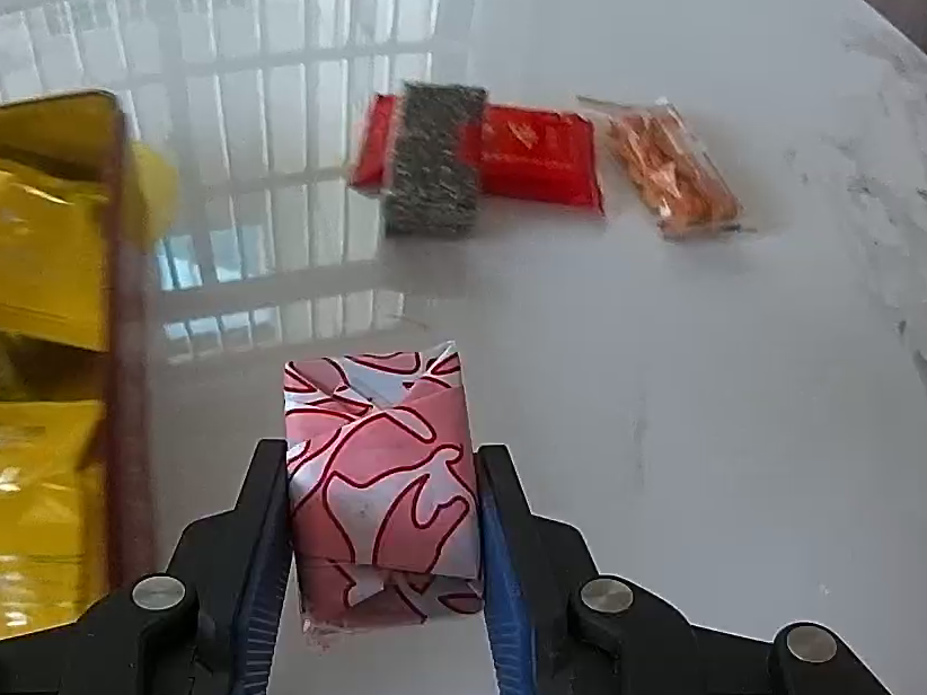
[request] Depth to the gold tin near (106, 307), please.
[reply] About 17.8 centimetres
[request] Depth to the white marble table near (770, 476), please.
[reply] About 20.9 centimetres
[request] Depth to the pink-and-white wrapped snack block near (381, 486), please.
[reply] About 10.5 centimetres
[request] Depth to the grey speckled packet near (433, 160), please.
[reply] About 25.6 centimetres
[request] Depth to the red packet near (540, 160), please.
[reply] About 28.8 centimetres
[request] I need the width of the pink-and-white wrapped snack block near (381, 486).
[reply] About 2.9 centimetres
